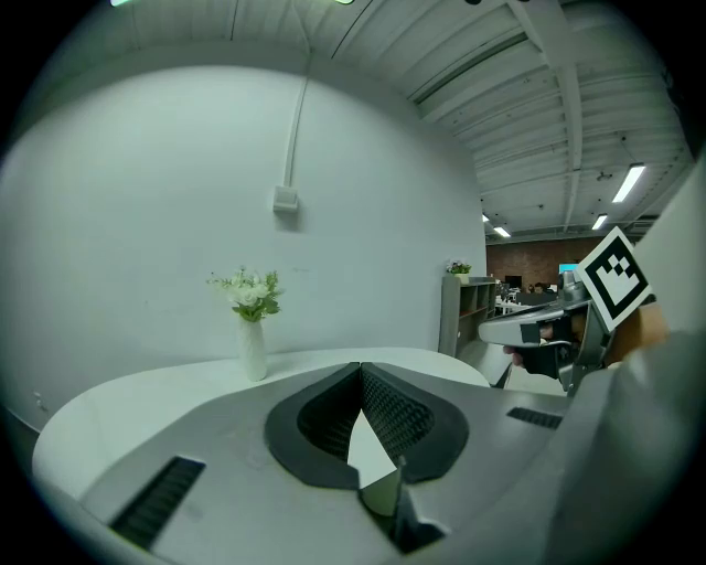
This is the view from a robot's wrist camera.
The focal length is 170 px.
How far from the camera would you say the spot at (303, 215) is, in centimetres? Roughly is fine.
61 cm.
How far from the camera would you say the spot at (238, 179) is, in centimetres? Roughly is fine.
48 cm.
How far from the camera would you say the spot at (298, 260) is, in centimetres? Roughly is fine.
61 cm.
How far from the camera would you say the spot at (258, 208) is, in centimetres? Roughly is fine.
53 cm.
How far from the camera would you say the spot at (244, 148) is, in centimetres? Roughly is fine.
47 cm.
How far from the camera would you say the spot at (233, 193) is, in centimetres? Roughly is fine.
48 cm.
